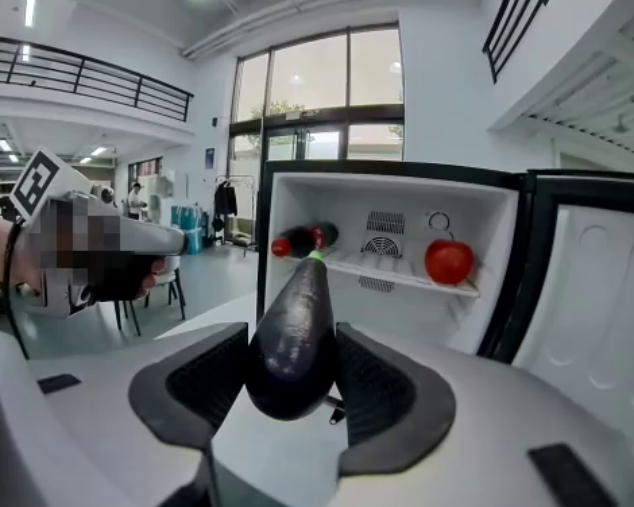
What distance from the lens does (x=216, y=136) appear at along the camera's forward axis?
3370 millimetres

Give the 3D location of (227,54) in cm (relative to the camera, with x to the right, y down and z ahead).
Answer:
(-184.4, -423.6, 286.0)

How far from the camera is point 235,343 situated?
0.307ft

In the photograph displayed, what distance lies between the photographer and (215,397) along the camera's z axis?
78mm

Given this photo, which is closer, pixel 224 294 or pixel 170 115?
pixel 224 294

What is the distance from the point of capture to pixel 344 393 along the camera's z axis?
10.0 cm

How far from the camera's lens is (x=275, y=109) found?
3.193 m

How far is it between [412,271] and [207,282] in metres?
2.651

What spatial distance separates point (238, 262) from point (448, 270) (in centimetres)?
338.9

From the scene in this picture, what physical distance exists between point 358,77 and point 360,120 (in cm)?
81.0

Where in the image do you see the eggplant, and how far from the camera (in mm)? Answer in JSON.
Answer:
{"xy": [296, 331], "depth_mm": 104}

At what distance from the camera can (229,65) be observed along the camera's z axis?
2.954m

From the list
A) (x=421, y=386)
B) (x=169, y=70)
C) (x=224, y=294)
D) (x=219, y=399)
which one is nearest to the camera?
(x=421, y=386)

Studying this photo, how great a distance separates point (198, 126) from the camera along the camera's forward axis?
3427 millimetres

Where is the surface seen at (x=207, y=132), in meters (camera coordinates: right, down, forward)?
(-2.283, -2.494, 3.411)

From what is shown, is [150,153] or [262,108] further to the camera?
[150,153]

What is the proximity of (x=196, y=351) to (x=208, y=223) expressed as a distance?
4.396 meters

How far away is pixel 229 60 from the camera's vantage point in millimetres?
2897
